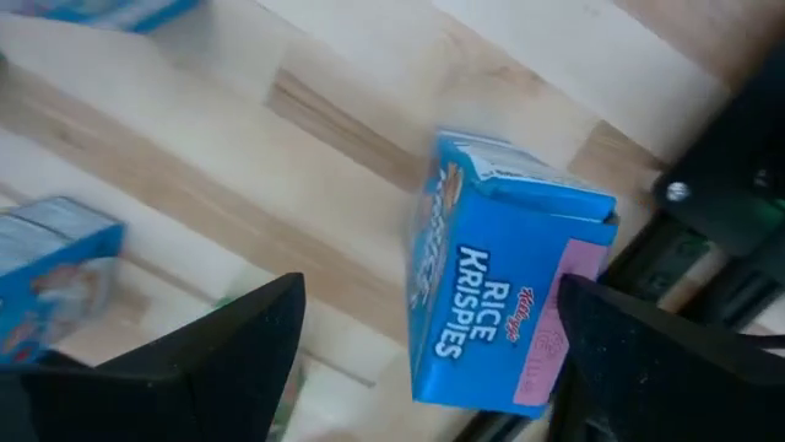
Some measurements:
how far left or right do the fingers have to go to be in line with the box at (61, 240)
Left: 18.3cm.
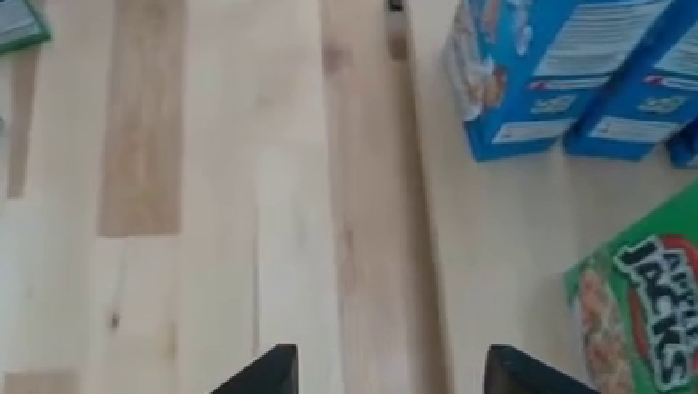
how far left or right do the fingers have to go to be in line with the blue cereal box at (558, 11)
Right: 6.6cm.
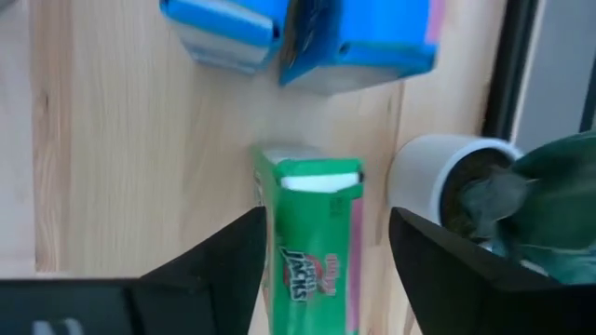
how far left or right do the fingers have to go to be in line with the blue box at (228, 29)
Left: 3.3cm.
